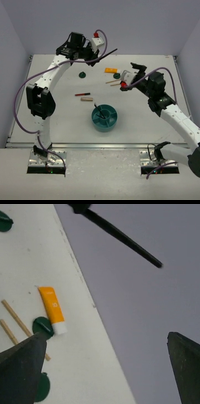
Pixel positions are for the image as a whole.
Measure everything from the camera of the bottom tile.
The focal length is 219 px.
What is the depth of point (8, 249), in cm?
46.5
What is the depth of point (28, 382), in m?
0.114
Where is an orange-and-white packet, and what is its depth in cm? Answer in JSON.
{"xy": [51, 309], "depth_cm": 49.1}
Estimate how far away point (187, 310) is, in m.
0.539
